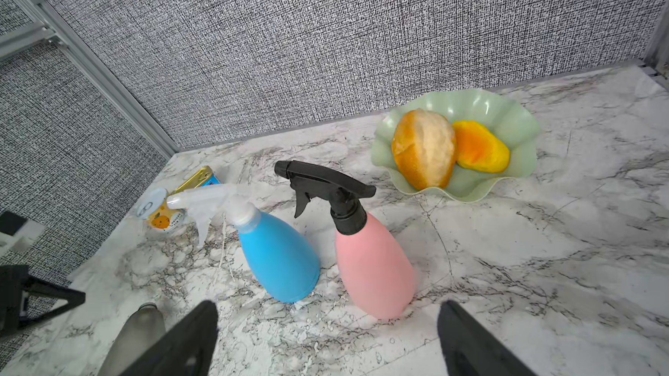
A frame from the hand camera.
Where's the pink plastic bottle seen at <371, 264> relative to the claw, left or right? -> right
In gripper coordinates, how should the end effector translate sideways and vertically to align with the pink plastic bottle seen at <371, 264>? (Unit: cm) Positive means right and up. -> [4.0, -9.9]
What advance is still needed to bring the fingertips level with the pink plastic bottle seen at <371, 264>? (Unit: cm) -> 12.5
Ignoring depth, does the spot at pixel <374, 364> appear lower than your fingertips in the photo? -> yes
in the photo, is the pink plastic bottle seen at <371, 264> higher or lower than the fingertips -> higher
